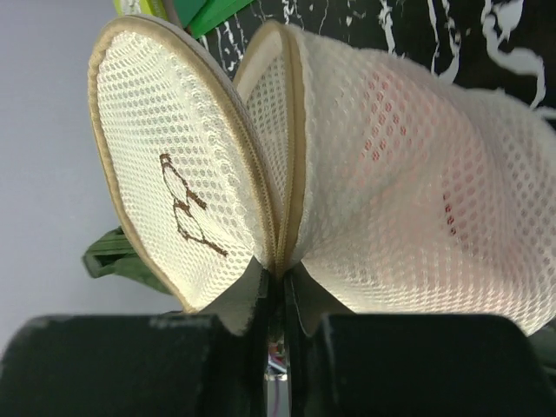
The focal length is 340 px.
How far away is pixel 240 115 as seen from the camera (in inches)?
4.39

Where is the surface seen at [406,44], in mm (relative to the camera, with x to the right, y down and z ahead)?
(91, -123, 247)

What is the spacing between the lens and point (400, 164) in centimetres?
13.5

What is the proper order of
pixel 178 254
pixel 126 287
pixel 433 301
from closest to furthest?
1. pixel 433 301
2. pixel 178 254
3. pixel 126 287

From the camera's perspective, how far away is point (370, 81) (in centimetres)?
12.5

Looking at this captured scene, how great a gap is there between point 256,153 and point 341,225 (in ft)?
0.14

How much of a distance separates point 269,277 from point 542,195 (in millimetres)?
149

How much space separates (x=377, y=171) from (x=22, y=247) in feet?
2.50

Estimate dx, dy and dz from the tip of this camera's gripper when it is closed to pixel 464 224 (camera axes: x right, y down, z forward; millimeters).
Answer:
(83, -14, 1)

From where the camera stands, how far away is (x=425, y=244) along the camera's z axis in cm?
14.3

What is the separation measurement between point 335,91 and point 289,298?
71mm

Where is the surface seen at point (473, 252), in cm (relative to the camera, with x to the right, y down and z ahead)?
(8.6, 1.8, 15.1)

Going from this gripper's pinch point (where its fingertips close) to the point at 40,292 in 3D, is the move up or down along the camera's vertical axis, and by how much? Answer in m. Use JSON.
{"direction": "down", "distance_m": 0.140}

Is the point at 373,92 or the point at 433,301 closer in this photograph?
the point at 373,92

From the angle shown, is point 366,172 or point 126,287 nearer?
point 366,172

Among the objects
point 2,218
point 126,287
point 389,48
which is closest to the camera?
point 389,48

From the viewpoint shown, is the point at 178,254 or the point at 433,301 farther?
the point at 178,254

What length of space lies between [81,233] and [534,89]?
2.557 feet

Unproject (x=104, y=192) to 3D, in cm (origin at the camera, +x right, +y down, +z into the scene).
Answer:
(-38.7, -4.3, 74.0)

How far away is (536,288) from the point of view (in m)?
0.17

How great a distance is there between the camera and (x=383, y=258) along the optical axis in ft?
0.46

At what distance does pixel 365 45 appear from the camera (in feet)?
0.90

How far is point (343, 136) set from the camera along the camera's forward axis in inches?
4.71

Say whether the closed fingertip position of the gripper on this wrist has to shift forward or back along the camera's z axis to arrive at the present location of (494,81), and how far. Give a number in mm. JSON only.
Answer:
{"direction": "forward", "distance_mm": 59}

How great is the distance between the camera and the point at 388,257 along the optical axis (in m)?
0.14

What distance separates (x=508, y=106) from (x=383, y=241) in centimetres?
12.4

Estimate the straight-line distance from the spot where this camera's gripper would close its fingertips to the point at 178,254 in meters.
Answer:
0.08
